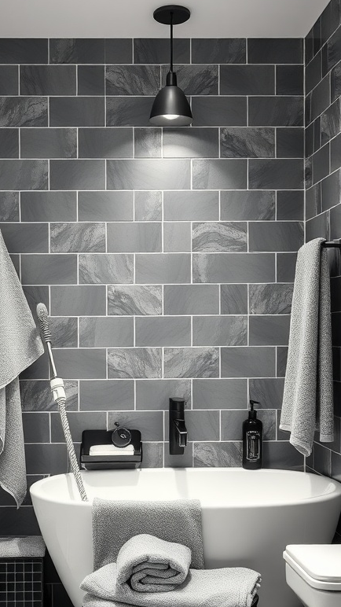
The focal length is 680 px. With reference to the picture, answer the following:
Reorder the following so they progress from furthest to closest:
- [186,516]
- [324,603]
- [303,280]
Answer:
[303,280] → [186,516] → [324,603]

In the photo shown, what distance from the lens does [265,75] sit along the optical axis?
3.60 meters

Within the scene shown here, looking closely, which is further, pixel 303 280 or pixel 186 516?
pixel 303 280

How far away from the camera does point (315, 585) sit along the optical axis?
201cm

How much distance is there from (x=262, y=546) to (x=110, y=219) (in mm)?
1776

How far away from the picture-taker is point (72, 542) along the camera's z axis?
2716 millimetres

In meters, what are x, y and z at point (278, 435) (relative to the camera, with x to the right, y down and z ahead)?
(0.57, 0.69, 3.52)

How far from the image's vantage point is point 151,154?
355 cm

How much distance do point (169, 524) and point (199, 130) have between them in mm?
2006

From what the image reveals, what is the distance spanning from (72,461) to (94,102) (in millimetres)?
1815

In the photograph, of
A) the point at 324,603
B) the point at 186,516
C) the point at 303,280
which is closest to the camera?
the point at 324,603

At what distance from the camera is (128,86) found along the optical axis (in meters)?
3.56

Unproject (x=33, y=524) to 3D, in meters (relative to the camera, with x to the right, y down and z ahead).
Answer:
(-0.70, 1.12, 3.41)

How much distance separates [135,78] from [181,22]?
38cm

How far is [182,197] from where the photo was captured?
3.55 m

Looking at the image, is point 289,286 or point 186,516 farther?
point 289,286

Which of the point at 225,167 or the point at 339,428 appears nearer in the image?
the point at 339,428

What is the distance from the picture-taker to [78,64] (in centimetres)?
356

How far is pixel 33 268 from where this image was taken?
11.5 ft

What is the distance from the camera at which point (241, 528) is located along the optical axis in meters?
2.64

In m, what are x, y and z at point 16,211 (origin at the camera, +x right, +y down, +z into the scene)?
(-0.79, -0.47, 3.50)

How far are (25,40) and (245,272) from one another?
1635 mm

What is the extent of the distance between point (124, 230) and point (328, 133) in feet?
3.62
